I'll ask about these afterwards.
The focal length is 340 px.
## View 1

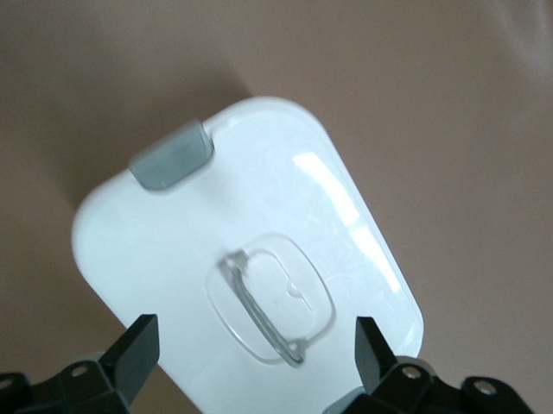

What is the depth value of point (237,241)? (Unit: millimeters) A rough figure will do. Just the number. 315
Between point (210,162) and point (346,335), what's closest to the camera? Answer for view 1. point (210,162)
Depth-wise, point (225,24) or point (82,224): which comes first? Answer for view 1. point (82,224)
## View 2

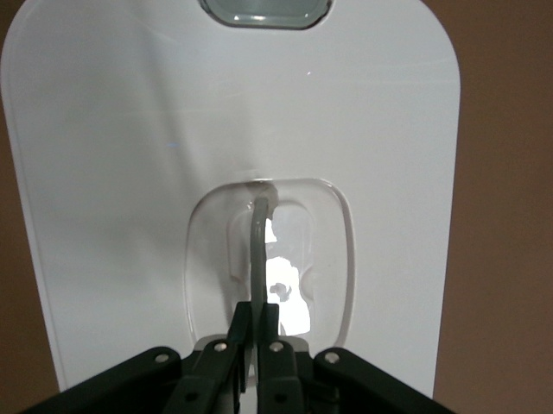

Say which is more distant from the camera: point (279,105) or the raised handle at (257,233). point (279,105)
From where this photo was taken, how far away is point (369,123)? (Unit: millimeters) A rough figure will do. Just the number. 207
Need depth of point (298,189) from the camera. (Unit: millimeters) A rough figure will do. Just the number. 209
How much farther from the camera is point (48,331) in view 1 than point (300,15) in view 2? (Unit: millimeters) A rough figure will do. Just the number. 251
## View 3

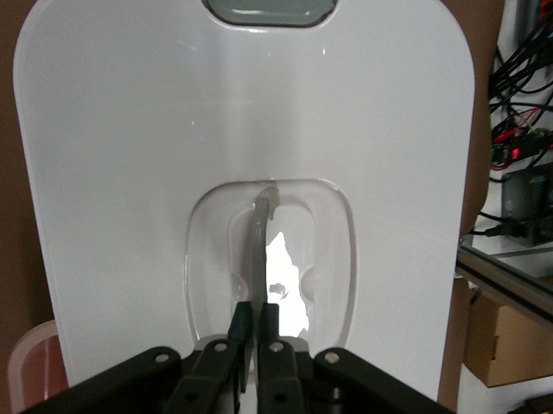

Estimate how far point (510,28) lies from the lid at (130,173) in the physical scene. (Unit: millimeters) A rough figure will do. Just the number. 583
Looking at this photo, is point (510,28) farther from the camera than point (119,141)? yep
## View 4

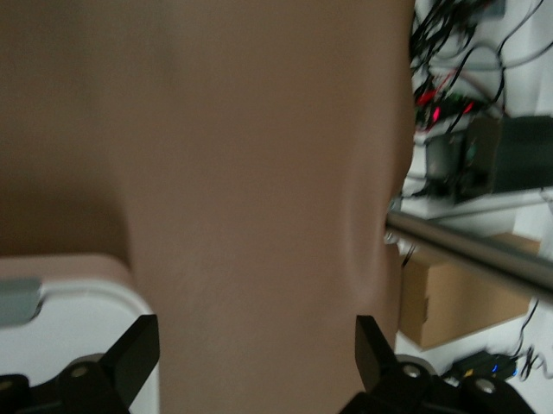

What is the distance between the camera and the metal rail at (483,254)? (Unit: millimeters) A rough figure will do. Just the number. 396
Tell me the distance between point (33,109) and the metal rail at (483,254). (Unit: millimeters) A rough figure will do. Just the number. 534
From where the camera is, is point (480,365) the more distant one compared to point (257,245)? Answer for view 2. yep
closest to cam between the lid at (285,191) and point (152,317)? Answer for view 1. point (152,317)
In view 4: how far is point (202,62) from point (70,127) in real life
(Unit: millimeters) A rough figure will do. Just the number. 169
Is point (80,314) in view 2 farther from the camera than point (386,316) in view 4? nope
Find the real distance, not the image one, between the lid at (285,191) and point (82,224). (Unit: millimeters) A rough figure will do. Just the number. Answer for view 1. 178
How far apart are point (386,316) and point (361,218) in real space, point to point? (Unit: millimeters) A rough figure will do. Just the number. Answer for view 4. 221
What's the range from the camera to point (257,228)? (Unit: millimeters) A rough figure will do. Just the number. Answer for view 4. 485
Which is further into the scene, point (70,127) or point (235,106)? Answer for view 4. point (235,106)
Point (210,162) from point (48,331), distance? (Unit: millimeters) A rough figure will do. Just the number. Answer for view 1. 345
